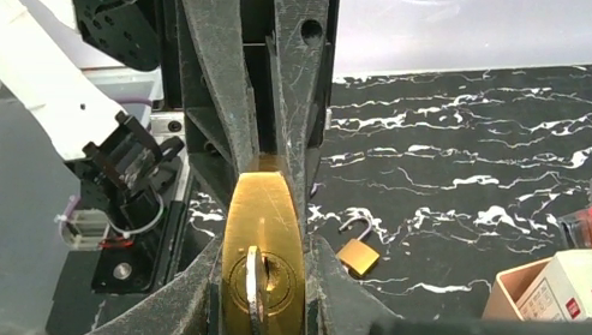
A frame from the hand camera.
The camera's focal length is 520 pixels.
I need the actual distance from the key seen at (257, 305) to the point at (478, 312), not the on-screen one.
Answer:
18.3 inches.
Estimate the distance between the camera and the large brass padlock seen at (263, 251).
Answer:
4.0 inches.
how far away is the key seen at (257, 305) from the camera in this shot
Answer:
3.7 inches.
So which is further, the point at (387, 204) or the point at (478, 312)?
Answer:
The point at (387, 204).
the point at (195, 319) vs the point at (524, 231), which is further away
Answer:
The point at (524, 231).
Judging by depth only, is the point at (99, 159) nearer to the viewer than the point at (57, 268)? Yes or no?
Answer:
Yes.
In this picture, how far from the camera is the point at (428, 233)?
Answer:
22.5 inches.
